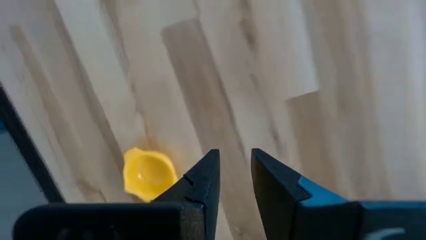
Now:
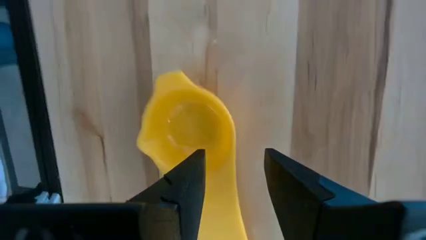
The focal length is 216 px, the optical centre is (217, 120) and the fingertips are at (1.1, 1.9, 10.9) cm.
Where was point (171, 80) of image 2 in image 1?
[133, 154]
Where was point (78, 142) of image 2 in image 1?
[85, 199]
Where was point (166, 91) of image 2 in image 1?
[132, 160]
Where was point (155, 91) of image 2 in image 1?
[126, 161]
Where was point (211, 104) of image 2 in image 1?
[159, 158]
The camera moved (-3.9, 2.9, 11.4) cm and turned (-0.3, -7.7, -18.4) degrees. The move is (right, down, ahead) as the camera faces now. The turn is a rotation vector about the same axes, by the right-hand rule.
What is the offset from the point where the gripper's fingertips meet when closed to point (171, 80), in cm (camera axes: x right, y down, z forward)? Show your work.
Same point in image 1: (133, 154)
Lens distortion: small
Corrected for the turn = (133, 154) rotated by (0.3, 7.7, 18.4) degrees = (159, 129)
Parallax in y = 129 - 80 = 49 px
Pixels from centre = 129 - 120 = 9 px
Depth = (focal length × move down - pixels from centre × move ahead) / parallax = (216 × 2.9 - 9 × 11.4) / 49 = (626.4 - 102.6) / 49 = 523.8 / 49 = 10.7 cm
Right of the camera = (x - centre x) × depth / focal length = (171 - 217) × 10.7 / 216 = -2.3 cm
Down from the camera = (y - centre y) × depth / focal length = (80 - 120) × 10.7 / 216 = -2.0 cm
Offset = (right, down, depth) - fingertips = (-2.3, -2.0, 10.7) - (1.1, 1.9, 10.9) = (-3.4, -3.9, -0.2) cm
Is that point where the fingertips would close? no
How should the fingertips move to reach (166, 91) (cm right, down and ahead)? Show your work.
Same point in image 1: (132, 160)
Lens distortion: small
Corrected for the turn = (132, 160) rotated by (0.3, 7.7, 18.4) degrees = (156, 134)
Parallax in y = 134 - 91 = 43 px
Pixels from centre = 134 - 120 = 14 px
Depth = (focal length × move down - pixels from centre × move ahead) / parallax = (216 × 2.9 - 14 × 11.4) / 43 = (626.4 - 159.6) / 43 = 466.8 / 43 = 10.9 cm
Right of the camera = (x - centre x) × depth / focal length = (166 - 217) × 10.9 / 216 = -2.6 cm
Down from the camera = (y - centre y) × depth / focal length = (91 - 120) × 10.9 / 216 = -1.5 cm
Offset = (right, down, depth) - fingertips = (-2.6, -1.5, 10.9) - (1.1, 1.9, 10.9) = (-3.7, -3.4, 0.0) cm
Is that point where the fingertips would close? no
